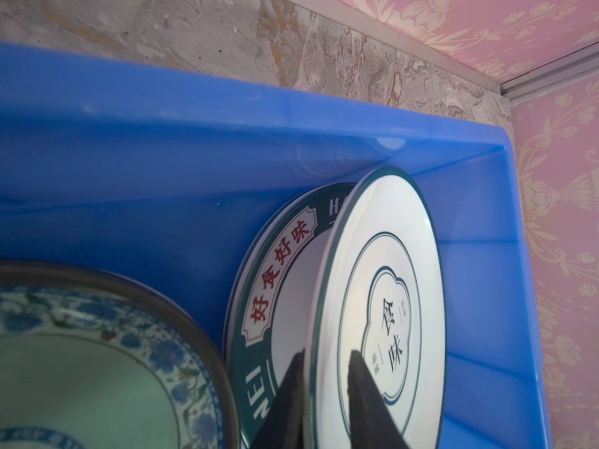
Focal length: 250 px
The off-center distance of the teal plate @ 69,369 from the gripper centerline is 9 centimetres to the left.
